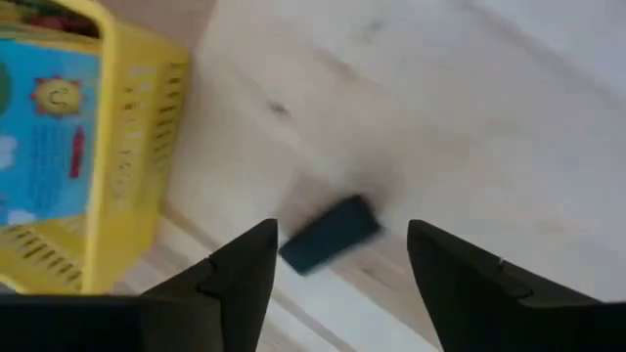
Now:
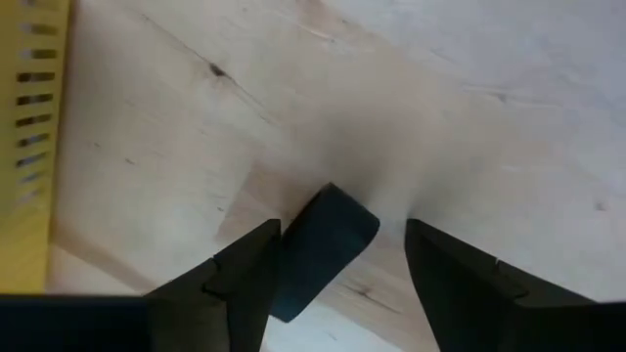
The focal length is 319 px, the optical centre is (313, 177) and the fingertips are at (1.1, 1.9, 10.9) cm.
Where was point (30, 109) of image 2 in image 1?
[163, 128]
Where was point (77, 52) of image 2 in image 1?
[191, 93]
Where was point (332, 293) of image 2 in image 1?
[343, 268]
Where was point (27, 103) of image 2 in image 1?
[162, 125]
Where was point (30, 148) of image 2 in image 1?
[159, 152]
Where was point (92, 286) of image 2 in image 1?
[184, 246]
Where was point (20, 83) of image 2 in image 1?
[159, 113]
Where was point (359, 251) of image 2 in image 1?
[368, 242]
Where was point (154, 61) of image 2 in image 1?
[241, 100]
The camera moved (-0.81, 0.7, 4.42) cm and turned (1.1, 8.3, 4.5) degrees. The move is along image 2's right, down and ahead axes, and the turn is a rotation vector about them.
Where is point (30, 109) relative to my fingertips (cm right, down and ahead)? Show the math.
Match in image 1: (163, 128)
Lens distortion: small
Corrected for the turn = (163, 128) rotated by (-1.1, -8.3, -4.5) degrees = (99, 145)
Shift in x = 99 - 30 = 69 px
Pixels from centre = 99 - 313 = -214 px
Depth = (focal length * move right - pixels from centre * move ahead) / shift = (319 * (-0.81) - (-214) * 4.42) / 69 = (-258.39 - (-945.88)) / 69 = 687.49 / 69 = 10.0 cm
Right of the camera = (x - centre x) * depth / focal length = (30 - 313) * 10.0 / 319 = -8.9 cm
Down from the camera = (y - centre y) * depth / focal length = (109 - 177) * 10.0 / 319 = -2.1 cm
Offset = (right, down, depth) - fingertips = (-8.9, -2.1, 10.0) - (1.1, 1.9, 10.9) = (-10.0, -4.0, -0.9) cm
Would closing now pinch that exact spot? no
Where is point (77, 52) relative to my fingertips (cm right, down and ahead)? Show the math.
Match in image 1: (191, 93)
Lens distortion: small
Corrected for the turn = (191, 93) rotated by (-1.1, -8.3, -4.5) degrees = (129, 106)
Shift in y = 106 - 52 = 54 px
Pixels from centre = 106 - 177 = -71 px
Depth = (focal length * move down - pixels from centre * move ahead) / shift = (319 * 0.7 - (-71) * 4.42) / 54 = (223.3 - (-313.82)) / 54 = 537.12 / 54 = 9.9 cm
Right of the camera = (x - centre x) * depth / focal length = (77 - 313) * 9.9 / 319 = -7.3 cm
Down from the camera = (y - centre y) * depth / focal length = (52 - 177) * 9.9 / 319 = -3.9 cm
Offset = (right, down, depth) - fingertips = (-7.3, -3.9, 9.9) - (1.1, 1.9, 10.9) = (-8.4, -5.8, -1.0) cm
Would closing now pinch that exact spot? no
